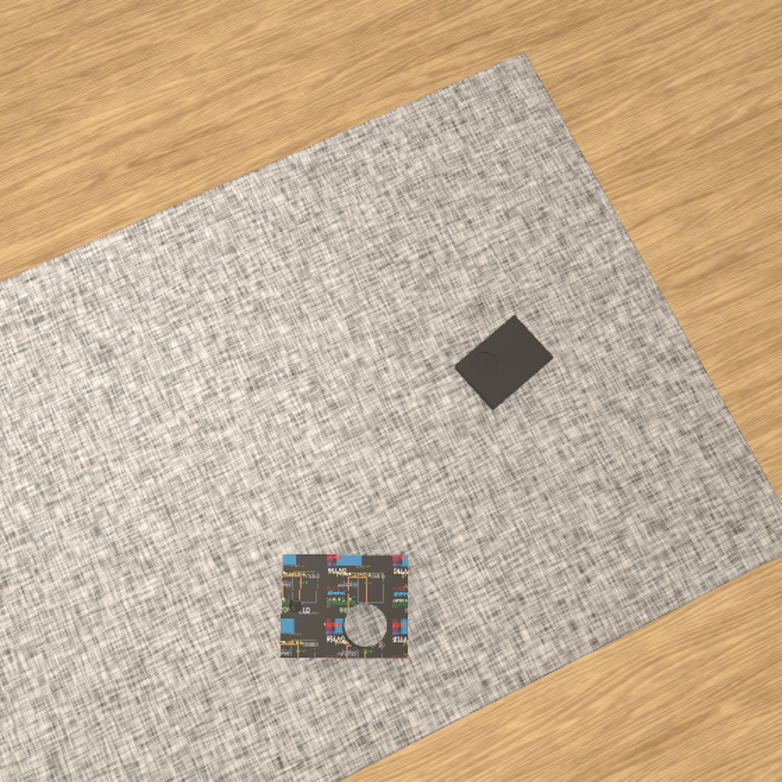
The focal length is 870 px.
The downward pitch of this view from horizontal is 78°.
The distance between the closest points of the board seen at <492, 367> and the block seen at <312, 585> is 0.199 m.
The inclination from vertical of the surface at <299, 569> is 90°.
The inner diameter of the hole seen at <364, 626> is 0.049 m.
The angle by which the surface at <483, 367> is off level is 0°.
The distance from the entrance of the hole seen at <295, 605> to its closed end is 0.021 m.
